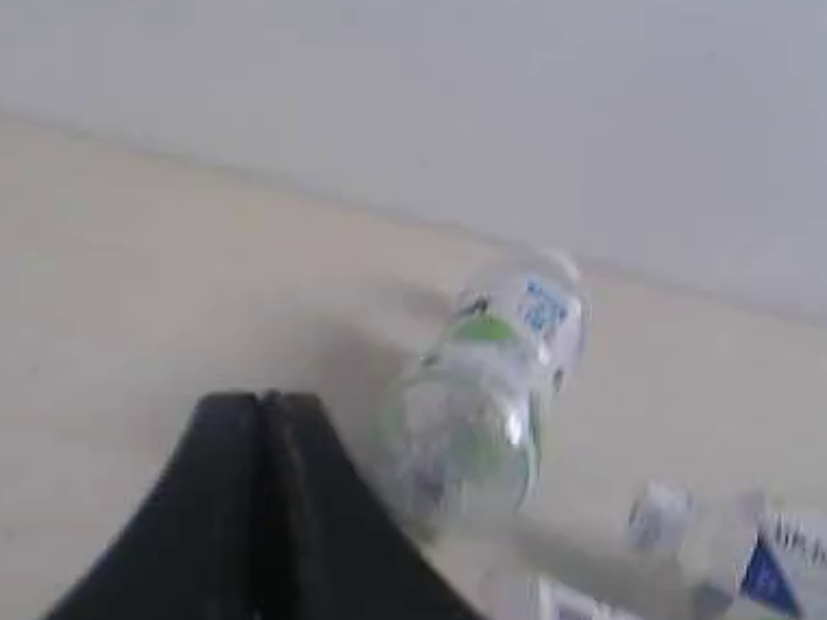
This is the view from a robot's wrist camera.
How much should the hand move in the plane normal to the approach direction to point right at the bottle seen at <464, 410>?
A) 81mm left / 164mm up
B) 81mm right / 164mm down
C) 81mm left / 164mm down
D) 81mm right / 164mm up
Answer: B
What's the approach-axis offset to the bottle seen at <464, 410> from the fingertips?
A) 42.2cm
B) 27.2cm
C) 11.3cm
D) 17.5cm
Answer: B
